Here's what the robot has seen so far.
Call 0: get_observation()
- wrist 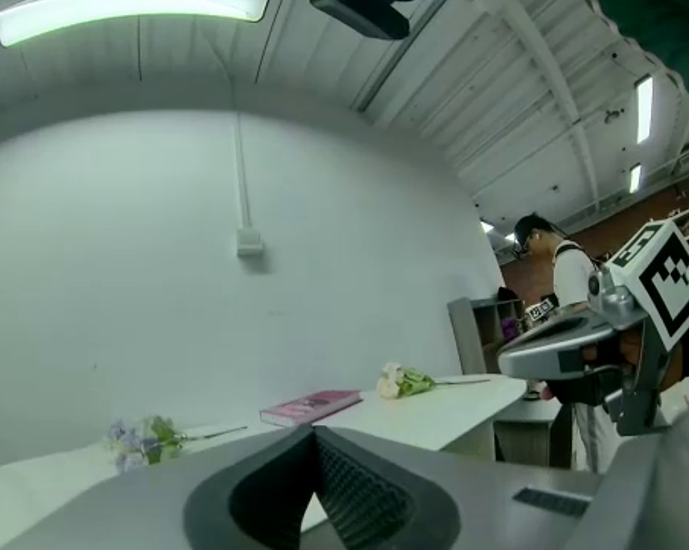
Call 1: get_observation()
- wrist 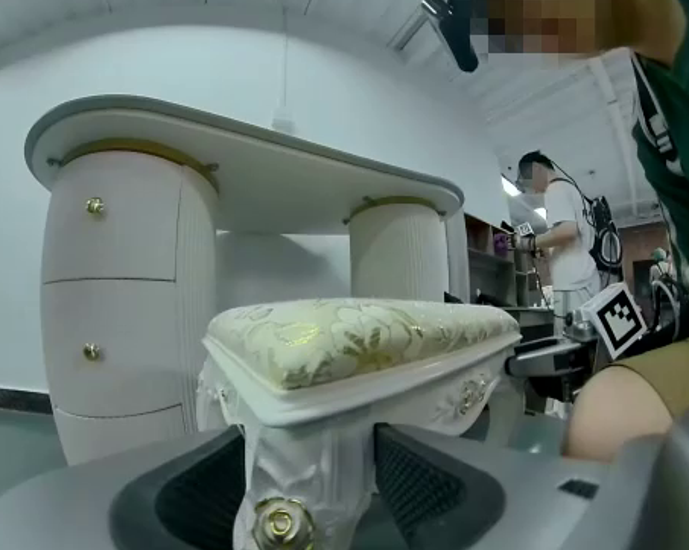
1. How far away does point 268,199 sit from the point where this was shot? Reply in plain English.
The depth is 603 millimetres.
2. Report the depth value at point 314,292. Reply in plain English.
Around 963 millimetres.
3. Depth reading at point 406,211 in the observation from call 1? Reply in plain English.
649 millimetres from the camera.
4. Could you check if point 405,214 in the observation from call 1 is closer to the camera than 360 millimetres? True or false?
false
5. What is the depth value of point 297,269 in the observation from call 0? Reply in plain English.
851 millimetres.
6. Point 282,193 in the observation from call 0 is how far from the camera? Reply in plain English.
About 974 millimetres from the camera.
